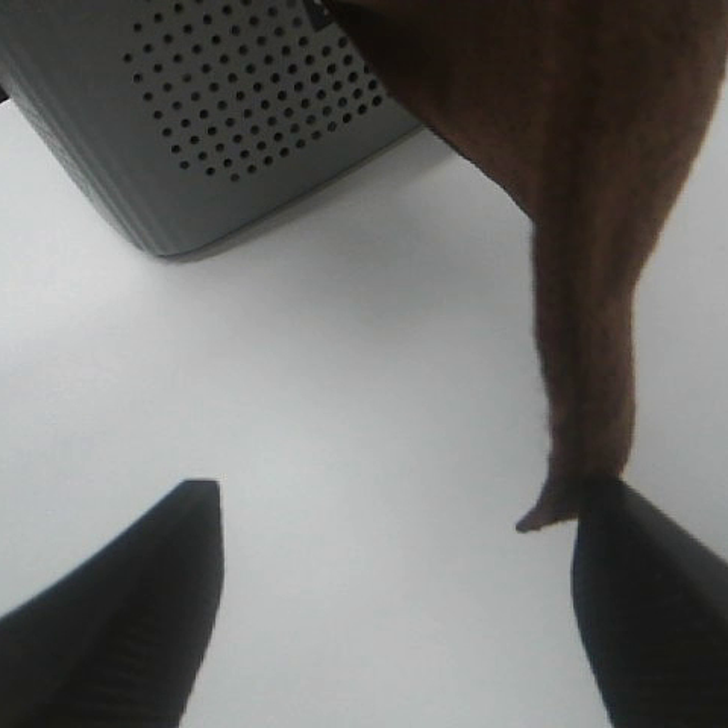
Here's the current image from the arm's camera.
> How far above or below the gripper's pointing line is the grey perforated basket at (226, 87) in the wrist camera image?
5.7 cm up
> What is the lateral distance, with direction, from the gripper tips to the grey perforated basket at (226, 87)?
6.3 cm left
> With 40 cm more along my pointing direction, would I still be short of the grey perforated basket at (226, 87)? (yes/no)
no
